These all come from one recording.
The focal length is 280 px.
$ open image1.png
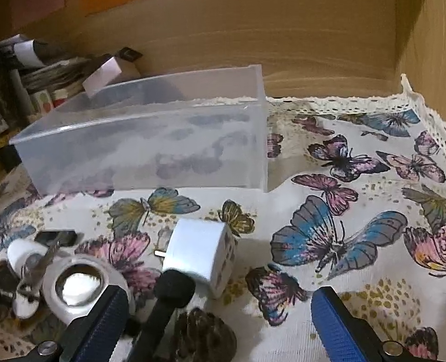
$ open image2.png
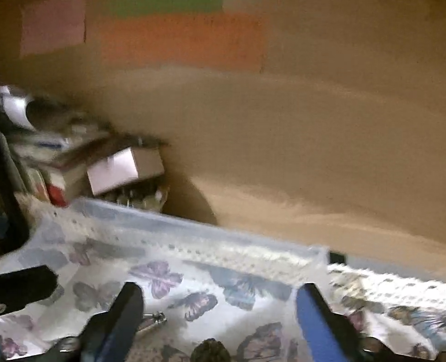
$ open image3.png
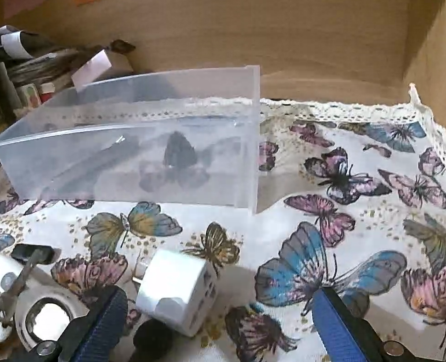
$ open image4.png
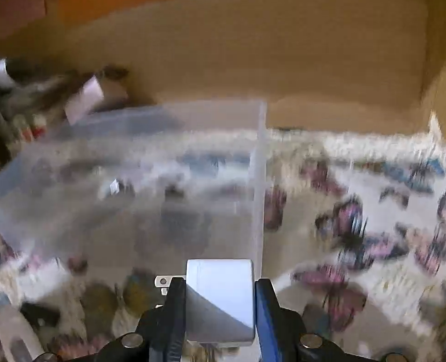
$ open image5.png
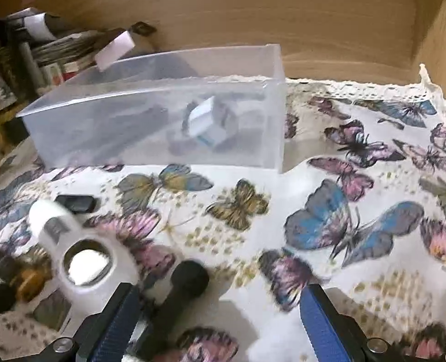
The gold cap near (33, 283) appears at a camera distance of 14.8 cm.
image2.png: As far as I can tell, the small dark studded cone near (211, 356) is 20.5 cm from the camera.
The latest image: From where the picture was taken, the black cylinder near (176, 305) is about 12.6 cm away.
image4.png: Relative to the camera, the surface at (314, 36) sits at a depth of 32.2 cm.
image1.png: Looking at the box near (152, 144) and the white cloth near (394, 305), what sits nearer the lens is the white cloth.
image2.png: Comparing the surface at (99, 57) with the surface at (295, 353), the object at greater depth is the surface at (99, 57).
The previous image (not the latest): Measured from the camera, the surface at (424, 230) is 20.6 cm away.
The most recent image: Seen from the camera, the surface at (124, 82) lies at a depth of 37.7 cm.
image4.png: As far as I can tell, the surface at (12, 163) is 23.8 cm from the camera.
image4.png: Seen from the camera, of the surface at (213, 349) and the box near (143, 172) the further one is the box near (143, 172).
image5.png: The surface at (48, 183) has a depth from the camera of 24.7 cm.
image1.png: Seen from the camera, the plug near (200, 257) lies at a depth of 14.1 cm.
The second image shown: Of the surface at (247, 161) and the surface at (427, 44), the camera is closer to the surface at (427, 44).
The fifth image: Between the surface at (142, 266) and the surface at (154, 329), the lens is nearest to the surface at (154, 329).
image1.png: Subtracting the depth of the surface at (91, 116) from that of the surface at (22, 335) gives -26.3 cm.
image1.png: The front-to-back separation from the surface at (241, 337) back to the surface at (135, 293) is 3.0 cm.
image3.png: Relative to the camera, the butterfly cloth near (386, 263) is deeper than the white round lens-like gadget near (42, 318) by 2.9 cm.
